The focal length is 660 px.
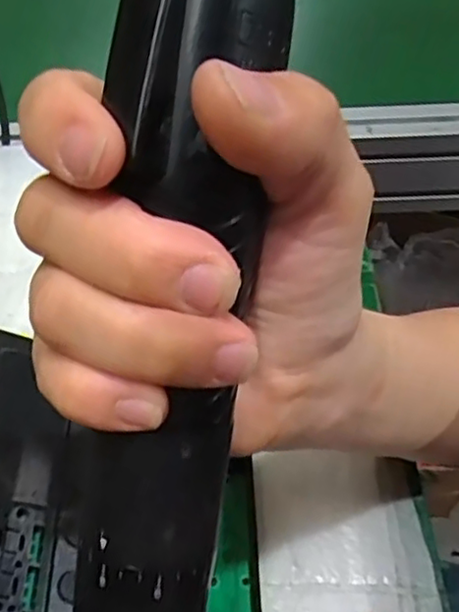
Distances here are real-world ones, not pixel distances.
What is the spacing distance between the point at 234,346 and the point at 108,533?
55 mm

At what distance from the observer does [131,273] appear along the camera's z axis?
0.420ft

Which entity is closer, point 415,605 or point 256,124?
point 256,124

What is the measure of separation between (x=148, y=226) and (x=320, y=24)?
0.905 m

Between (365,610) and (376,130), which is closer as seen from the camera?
(365,610)

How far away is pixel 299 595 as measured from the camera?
0.294 m

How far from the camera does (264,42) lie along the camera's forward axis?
0.136 metres

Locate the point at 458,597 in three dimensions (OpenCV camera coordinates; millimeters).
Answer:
(164, 209, 497)

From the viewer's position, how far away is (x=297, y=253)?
0.508 ft

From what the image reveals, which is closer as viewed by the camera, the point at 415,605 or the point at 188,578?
the point at 188,578

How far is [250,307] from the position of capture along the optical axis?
16.6 centimetres

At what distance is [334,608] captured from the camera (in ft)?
0.956

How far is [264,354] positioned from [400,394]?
0.080 metres

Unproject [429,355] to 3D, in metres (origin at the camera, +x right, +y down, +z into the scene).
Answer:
(0.072, 0.018, 0.247)

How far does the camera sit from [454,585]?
50.9 centimetres

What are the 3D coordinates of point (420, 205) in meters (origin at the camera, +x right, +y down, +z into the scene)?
(0.159, -0.085, 0.561)

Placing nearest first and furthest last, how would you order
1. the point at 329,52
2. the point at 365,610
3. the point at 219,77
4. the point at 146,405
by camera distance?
the point at 219,77 → the point at 146,405 → the point at 365,610 → the point at 329,52

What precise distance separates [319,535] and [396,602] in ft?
0.134

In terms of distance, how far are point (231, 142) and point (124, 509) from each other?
0.086 metres

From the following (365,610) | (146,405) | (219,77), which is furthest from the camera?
(365,610)

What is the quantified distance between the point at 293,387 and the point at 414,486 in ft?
0.598

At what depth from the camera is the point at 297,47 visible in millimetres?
1002

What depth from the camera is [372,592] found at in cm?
29.7
